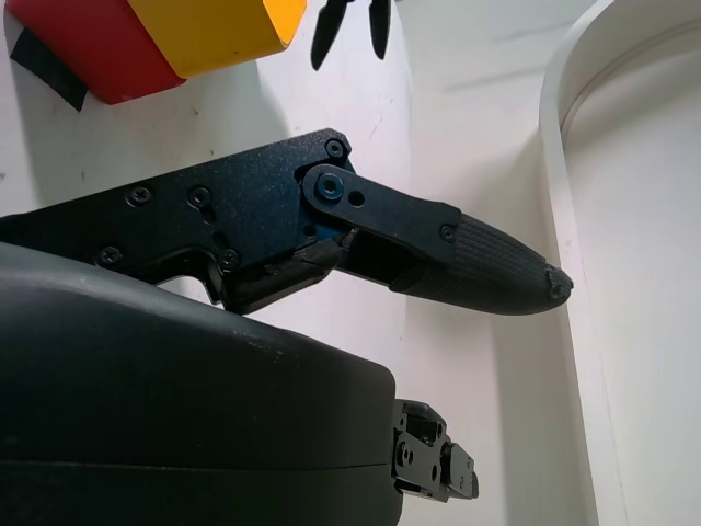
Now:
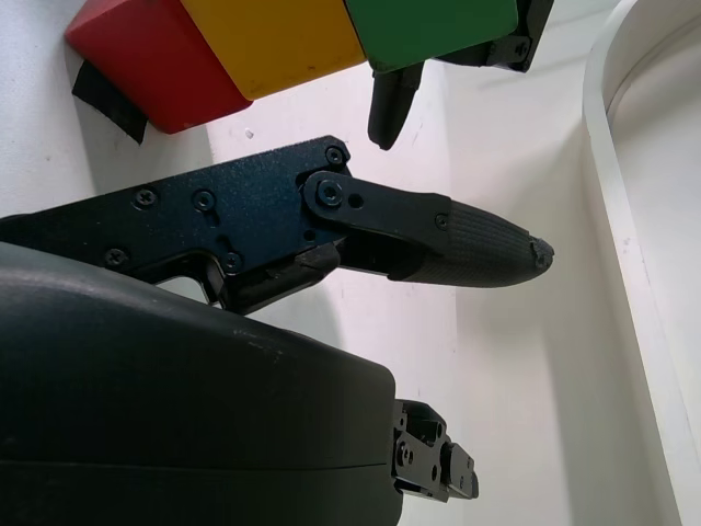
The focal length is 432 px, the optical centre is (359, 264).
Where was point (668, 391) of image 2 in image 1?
[595, 384]
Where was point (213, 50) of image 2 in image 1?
[147, 30]
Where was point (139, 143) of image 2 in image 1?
[78, 110]
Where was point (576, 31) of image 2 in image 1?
[540, 43]
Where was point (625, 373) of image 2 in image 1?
[562, 368]
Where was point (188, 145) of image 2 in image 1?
[130, 115]
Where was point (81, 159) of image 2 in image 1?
[18, 119]
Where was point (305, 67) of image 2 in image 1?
[231, 51]
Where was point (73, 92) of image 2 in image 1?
[12, 57]
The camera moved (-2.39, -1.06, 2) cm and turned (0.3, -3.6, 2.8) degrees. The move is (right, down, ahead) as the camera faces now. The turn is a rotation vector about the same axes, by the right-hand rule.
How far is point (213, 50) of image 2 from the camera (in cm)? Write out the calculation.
In image 1: (147, 30)
Lens distortion: small
Without the rotation = (147, 30) rotated by (-0.3, 3.6, -2.8) degrees = (170, 49)
Disparity in x = 170 − 213 = -43 px
Pixels from centre = 170 − 359 = -189 px
Depth = (focal length × move right − pixels from centre × move ahead) / disparity = (432 × (-2.39) − (-189) × 2) / (-43) = (-1032.48 − (-378)) / (-43) = -654.48 / (-43) = 15.2 cm
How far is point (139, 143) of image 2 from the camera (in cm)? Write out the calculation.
In image 1: (78, 110)
Lens distortion: small
Without the rotation = (78, 110) rotated by (-0.3, 3.6, -2.8) degrees = (109, 131)
Disparity in x = 109 − 139 = -30 px
Pixels from centre = 109 − 359 = -250 px
Depth = (focal length × move right − pixels from centre × move ahead) / disparity = (432 × (-2.39) − (-250) × 2) / (-30) = (-1032.48 − (-500)) / (-30) = -532.48 / (-30) = 17.7 cm
